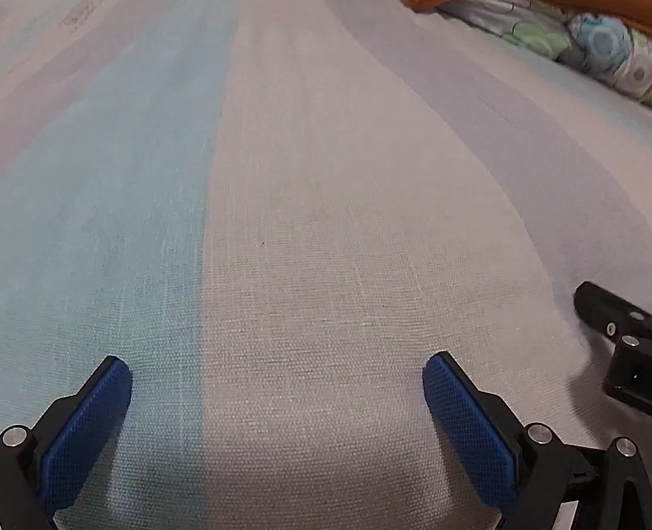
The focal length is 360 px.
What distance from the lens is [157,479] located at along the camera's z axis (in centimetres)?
7.9

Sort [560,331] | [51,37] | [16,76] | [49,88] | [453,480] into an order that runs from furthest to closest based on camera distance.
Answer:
[51,37] > [16,76] > [49,88] > [560,331] > [453,480]

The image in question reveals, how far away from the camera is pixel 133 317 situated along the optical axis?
0.358ft

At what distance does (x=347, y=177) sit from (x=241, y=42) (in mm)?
286

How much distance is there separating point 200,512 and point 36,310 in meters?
0.096

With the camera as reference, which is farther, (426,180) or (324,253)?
(426,180)

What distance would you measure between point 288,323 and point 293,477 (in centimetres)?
4.9

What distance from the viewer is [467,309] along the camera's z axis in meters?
0.127

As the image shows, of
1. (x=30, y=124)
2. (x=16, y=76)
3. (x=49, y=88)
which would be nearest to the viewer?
(x=30, y=124)

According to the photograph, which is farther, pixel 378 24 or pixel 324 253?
pixel 378 24

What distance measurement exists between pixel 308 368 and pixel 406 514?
53mm

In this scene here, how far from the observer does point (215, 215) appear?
14.4 cm

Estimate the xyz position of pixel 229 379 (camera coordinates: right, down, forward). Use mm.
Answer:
(-28, 34, 101)

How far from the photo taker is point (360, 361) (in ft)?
0.356

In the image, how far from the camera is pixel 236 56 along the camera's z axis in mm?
305

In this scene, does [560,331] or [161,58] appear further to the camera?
[161,58]

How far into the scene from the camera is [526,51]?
20.98 inches

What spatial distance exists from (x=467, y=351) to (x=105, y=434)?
115 mm

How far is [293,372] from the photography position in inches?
4.11

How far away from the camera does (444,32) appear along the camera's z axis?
489 millimetres

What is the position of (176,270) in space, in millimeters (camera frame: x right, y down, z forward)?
(-54, 2, 124)

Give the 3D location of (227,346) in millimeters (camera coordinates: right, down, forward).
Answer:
(-30, 26, 107)

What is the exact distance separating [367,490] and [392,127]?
7.77 inches
